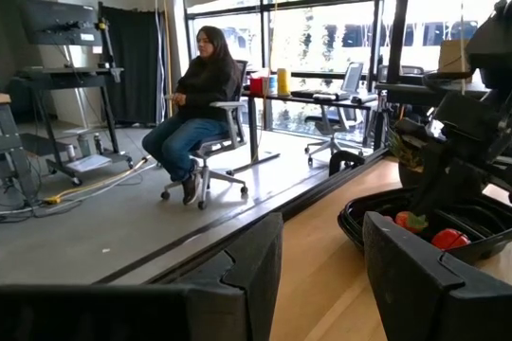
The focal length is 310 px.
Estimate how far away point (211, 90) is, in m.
2.12
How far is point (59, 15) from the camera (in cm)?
232.0
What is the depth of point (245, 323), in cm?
6.0
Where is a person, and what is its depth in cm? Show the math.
Location: (199, 98)
Edge pixels: (167, 172), (226, 43)
Size in the image = √((226 - 167)² + (172 - 43)²) = 142 px
Physical size ≈ 100.8 cm
Depth = focal length · physical size / size in the image = 310 · 100.8 / 142 = 220.1 cm
